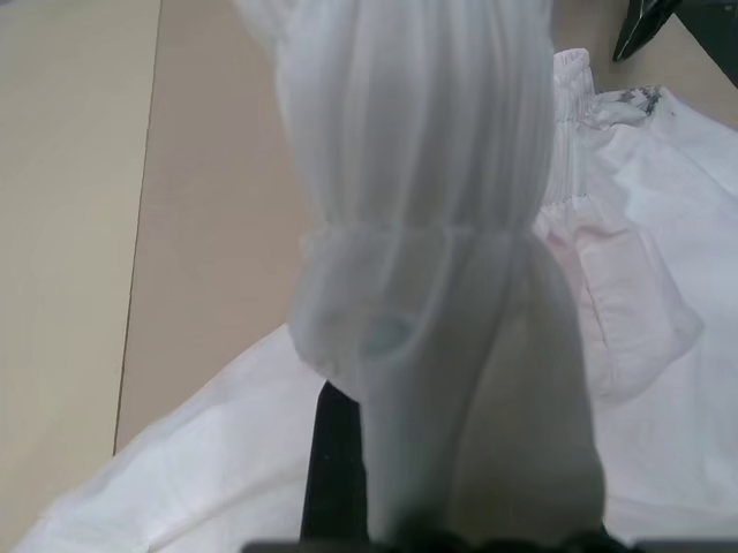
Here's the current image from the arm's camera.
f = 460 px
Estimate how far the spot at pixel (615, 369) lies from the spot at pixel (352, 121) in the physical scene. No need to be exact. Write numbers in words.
twelve centimetres
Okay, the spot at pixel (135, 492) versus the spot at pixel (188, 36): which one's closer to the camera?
the spot at pixel (135, 492)
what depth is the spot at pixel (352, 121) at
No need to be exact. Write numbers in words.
fourteen centimetres
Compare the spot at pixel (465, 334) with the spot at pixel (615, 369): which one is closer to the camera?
the spot at pixel (465, 334)
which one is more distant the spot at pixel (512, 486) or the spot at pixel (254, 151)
the spot at pixel (254, 151)
